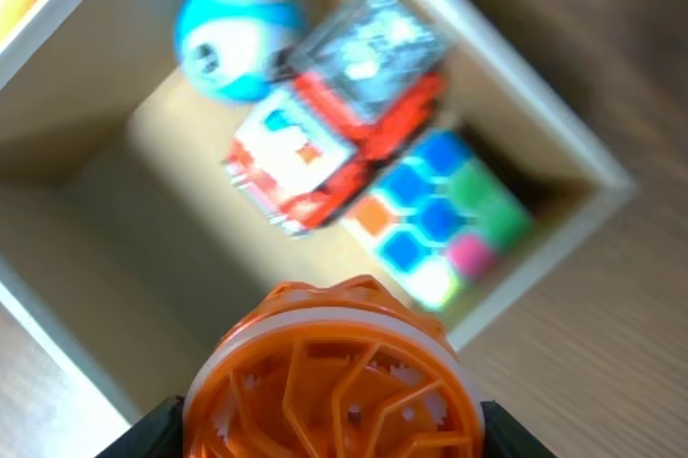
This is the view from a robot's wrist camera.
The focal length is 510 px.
How long is the red toy vehicle at its longest point?
roughly 100mm
need width of the colour cube at pixel (440, 221)
roughly 57mm
Grasp planning: width of the red toy vehicle?
roughly 55mm
